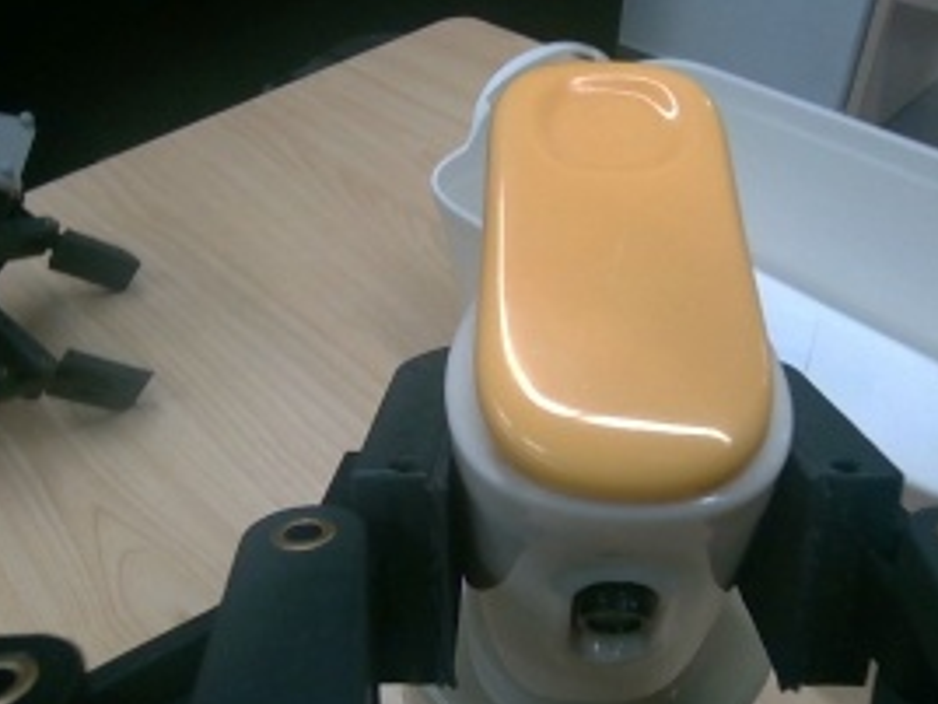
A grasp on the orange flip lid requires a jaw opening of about 3 centimeters.
